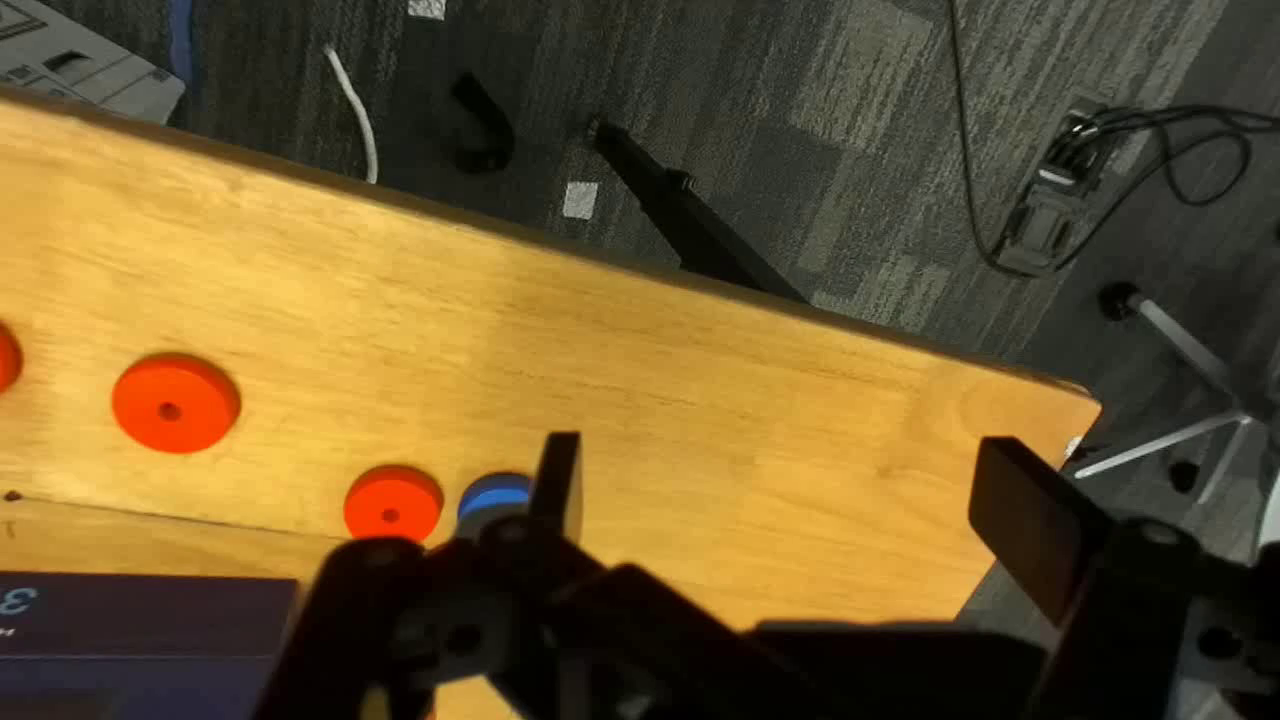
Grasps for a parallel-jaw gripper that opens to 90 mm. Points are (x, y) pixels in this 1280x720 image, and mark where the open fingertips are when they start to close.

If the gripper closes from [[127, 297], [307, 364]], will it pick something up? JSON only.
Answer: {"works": false, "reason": "misses"}

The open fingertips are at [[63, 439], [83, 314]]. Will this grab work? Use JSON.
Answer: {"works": false, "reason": "misses"}

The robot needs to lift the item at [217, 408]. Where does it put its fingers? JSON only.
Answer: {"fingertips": [[90, 356], [261, 437]]}

